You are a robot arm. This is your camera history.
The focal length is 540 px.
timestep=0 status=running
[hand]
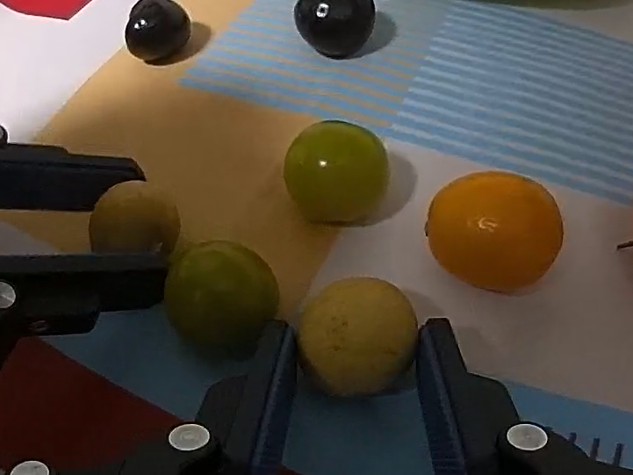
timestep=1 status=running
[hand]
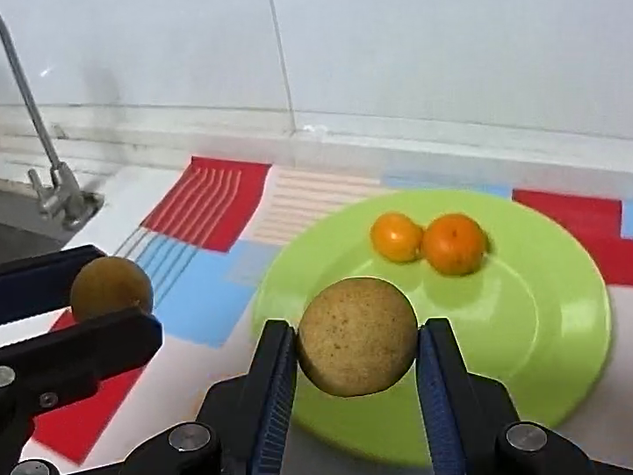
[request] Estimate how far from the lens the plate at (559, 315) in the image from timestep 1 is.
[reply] 30.4 cm
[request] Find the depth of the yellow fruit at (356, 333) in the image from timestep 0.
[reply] 10.9 cm
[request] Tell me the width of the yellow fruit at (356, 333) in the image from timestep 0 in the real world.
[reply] 2.6 cm
